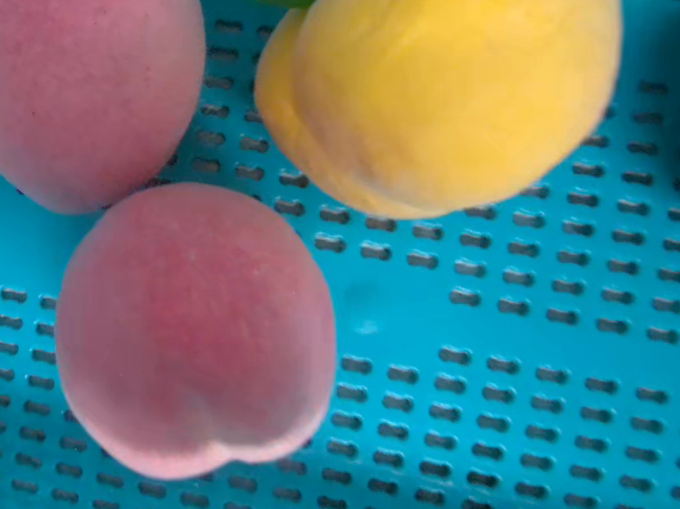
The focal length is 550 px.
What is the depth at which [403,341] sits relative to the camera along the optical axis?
198 millimetres

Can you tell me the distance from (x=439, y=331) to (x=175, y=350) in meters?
0.110

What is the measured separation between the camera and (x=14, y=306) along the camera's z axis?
168mm

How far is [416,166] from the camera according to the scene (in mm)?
132

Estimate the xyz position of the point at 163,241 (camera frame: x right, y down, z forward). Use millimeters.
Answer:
(-39, -3, 117)

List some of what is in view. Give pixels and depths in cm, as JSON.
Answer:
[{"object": "pink peach", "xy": [193, 331], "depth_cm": 11.2}]

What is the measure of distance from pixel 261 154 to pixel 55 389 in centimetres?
10.5

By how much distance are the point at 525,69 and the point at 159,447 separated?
104mm

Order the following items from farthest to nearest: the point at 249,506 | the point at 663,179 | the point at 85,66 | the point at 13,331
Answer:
the point at 663,179
the point at 249,506
the point at 13,331
the point at 85,66

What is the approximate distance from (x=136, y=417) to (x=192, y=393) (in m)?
0.013

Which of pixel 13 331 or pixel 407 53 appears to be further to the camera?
pixel 13 331

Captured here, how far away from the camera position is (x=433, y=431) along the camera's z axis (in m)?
0.201

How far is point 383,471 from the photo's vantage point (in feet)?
0.647

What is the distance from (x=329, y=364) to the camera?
137 millimetres

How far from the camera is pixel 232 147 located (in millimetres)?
186

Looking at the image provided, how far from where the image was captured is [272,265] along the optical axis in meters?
0.128

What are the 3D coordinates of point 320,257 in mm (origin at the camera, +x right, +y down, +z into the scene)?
(-8, 1, 192)
